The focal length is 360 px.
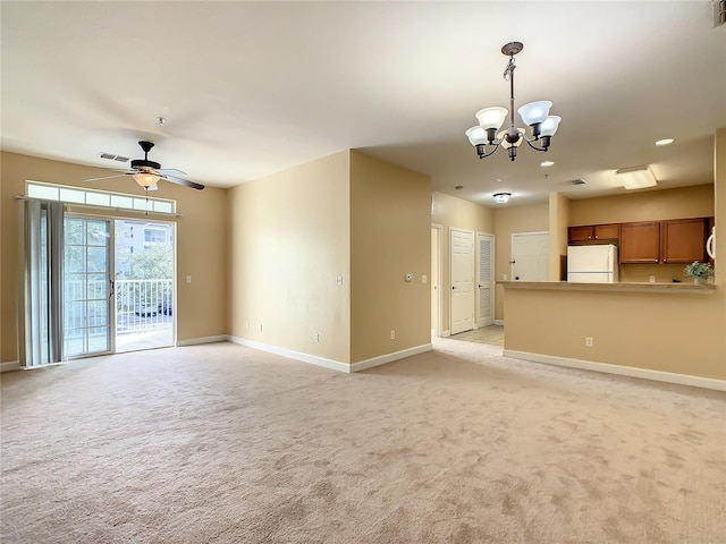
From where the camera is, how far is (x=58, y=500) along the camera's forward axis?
204 cm

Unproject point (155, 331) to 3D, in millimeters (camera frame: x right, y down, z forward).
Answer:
(-4161, 1197, 7336)

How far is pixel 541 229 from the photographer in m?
8.01

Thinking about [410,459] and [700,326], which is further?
[700,326]

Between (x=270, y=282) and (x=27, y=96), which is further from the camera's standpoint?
(x=270, y=282)

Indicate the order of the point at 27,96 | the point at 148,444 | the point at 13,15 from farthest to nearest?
the point at 27,96, the point at 148,444, the point at 13,15

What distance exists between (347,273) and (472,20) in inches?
117

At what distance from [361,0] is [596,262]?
6.49m

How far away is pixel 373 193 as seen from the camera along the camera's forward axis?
4.89 metres

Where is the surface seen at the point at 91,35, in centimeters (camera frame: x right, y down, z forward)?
(-174, -152, 234)

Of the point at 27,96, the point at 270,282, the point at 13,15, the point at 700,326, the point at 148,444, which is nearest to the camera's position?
the point at 13,15

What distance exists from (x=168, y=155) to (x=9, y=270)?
97.3 inches

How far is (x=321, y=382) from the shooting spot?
4.19m

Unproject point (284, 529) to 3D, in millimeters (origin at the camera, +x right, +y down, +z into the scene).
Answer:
(-387, 1268, 1793)

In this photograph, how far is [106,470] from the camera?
2.34 m

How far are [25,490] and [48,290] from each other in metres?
3.69

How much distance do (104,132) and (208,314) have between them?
139 inches

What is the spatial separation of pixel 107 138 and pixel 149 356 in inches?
123

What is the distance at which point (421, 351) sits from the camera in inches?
222

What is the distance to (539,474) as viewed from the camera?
226 cm

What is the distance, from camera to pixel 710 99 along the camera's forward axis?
10.5 feet

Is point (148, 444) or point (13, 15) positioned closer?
point (13, 15)

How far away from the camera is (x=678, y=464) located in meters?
2.38
